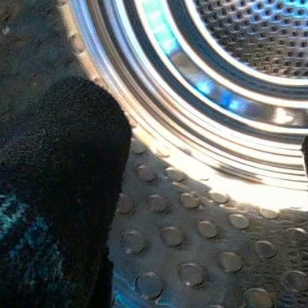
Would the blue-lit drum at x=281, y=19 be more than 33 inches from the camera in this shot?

no

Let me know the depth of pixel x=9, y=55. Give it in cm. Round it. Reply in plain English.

The range from the camera to pixel x=9, y=55 is 36 centimeters.

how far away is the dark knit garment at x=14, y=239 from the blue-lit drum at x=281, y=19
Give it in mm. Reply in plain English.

The 3D distance between the blue-lit drum at x=281, y=19 and the dark knit garment at x=14, y=239 comes to 456 millimeters.

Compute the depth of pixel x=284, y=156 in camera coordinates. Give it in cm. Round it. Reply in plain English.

Pixel x=284, y=156 lies at roughly 42 centimeters from the camera.

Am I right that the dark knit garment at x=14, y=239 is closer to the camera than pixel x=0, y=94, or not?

yes

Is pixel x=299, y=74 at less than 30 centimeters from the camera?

no

